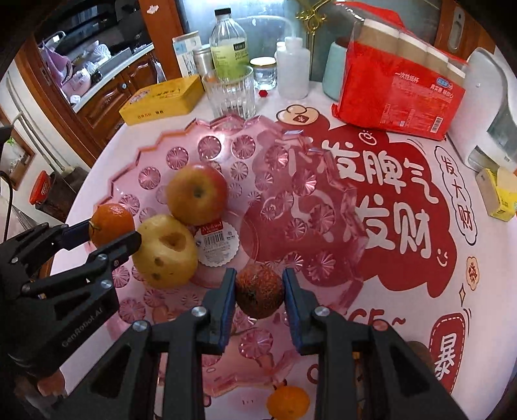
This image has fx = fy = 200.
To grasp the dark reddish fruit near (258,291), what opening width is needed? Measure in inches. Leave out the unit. 1.2
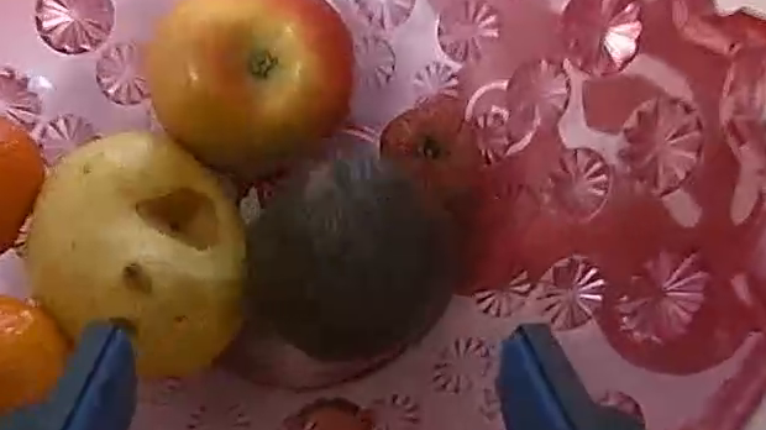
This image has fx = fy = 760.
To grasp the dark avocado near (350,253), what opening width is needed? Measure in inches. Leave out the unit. 2.3
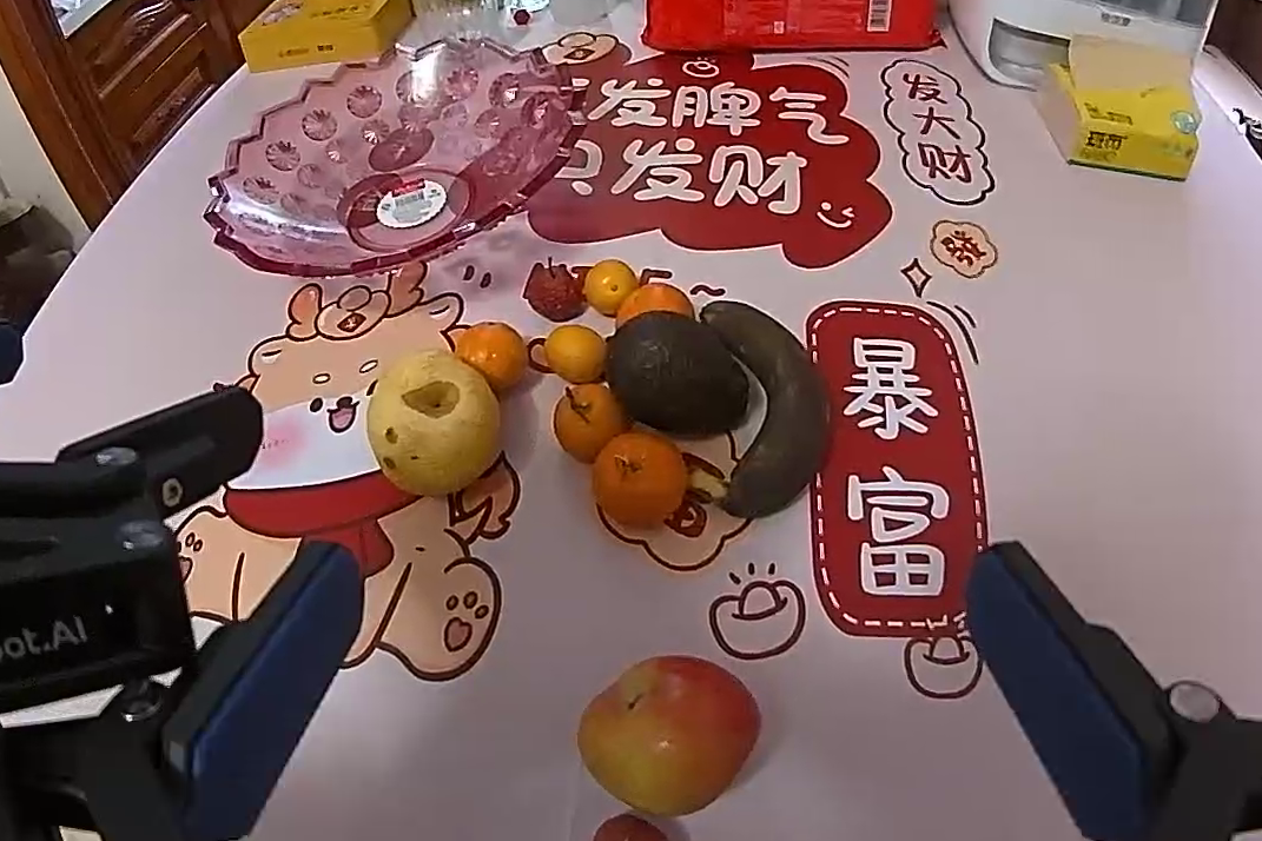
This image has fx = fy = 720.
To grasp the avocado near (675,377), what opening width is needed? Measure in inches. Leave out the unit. 3.0
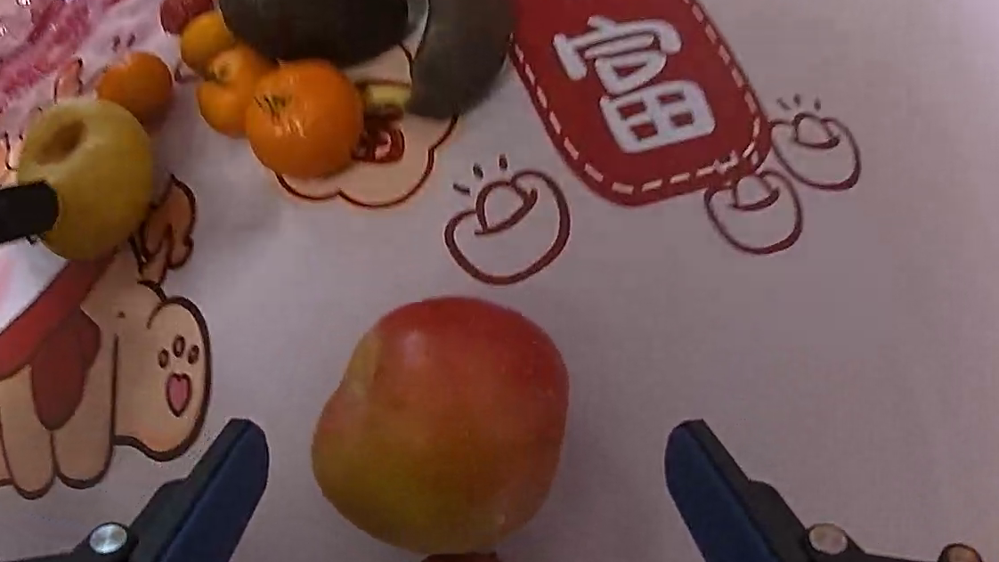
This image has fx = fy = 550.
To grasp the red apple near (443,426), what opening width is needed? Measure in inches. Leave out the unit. 2.3
